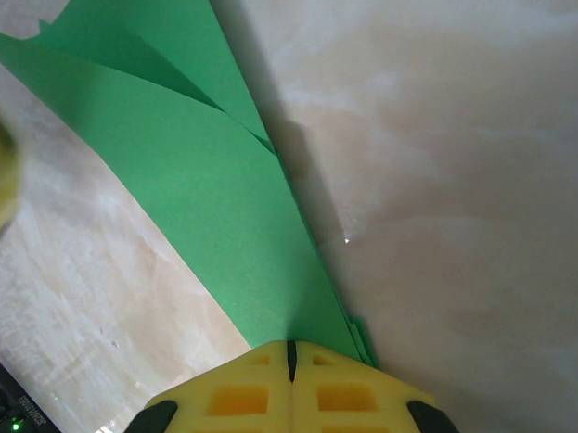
Depth to the point at 327,245, please.
3.0 inches
In the actual world, the point at 313,70 is how far from the point at 127,155?
2.6 inches
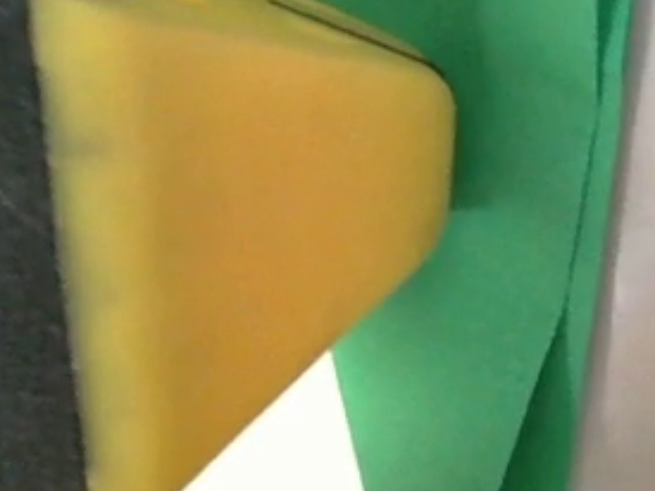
Depth to the point at 134,156, please.
2.0 inches
In the actual world, the point at 489,70 is how far from the point at 134,156?
1.5 inches
